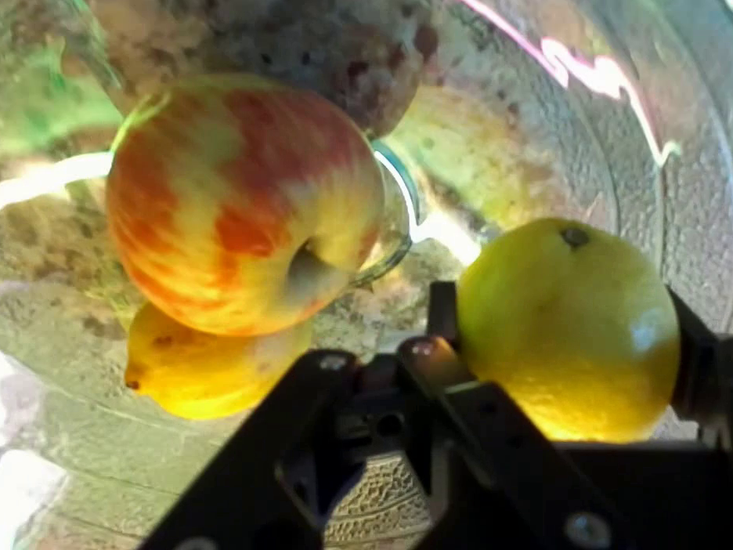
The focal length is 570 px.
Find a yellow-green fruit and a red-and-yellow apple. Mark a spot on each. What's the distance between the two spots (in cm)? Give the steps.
Yellow-green fruit: at (565, 312), depth ~ 12.7 cm
Red-and-yellow apple: at (245, 184), depth ~ 14.7 cm
Difference across the image ~ 8.4 cm
Depth difference = 14.7 - 12.7 = 2.0 cm
Total distance = sqrt(difference across the image**2 + depth difference**2) = sqrt(8.4**2 + 2.0**2) = 8.6 cm
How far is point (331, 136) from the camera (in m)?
0.164
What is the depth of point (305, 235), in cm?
16.2
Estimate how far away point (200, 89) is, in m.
0.157
